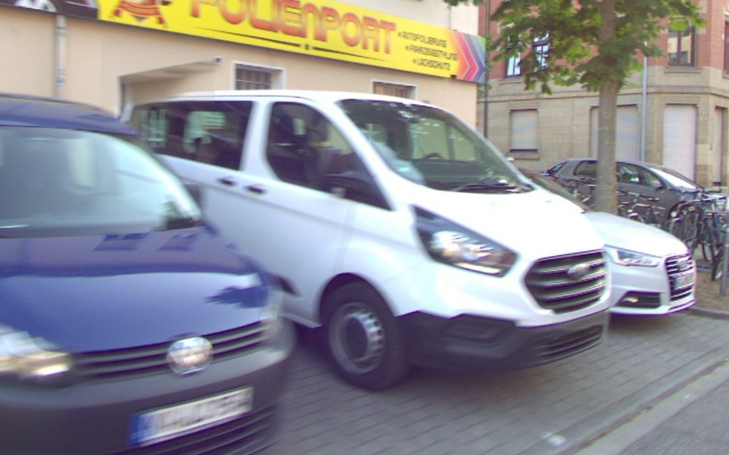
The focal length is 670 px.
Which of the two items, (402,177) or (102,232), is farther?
(402,177)

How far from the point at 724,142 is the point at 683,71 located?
13.6 ft

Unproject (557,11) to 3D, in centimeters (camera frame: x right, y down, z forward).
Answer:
(292, -321, 1062)

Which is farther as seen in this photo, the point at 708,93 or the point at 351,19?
the point at 708,93

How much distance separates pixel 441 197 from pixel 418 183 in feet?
0.66

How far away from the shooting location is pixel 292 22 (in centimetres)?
1103

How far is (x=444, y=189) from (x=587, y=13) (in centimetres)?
692

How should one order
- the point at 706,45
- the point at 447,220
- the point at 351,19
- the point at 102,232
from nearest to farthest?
the point at 102,232, the point at 447,220, the point at 351,19, the point at 706,45

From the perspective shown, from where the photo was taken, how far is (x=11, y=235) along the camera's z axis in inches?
112

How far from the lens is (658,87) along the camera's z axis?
29.1 meters

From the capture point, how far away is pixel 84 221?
10.6 feet

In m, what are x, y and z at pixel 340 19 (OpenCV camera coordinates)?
(-0.45, -3.61, 11.91)

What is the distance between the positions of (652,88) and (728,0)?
16.8 ft

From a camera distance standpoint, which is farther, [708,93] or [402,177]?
[708,93]

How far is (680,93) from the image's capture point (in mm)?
29261

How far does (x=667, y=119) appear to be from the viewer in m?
29.3

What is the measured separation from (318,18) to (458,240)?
8.12 m

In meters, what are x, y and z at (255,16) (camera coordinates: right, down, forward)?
(-1.75, -3.26, 10.43)

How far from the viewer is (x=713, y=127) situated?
29549 mm

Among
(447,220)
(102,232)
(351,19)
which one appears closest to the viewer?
(102,232)

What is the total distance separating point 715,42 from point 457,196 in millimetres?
29204

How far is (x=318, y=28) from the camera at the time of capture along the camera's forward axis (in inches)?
452

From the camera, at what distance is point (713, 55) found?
96.0 ft
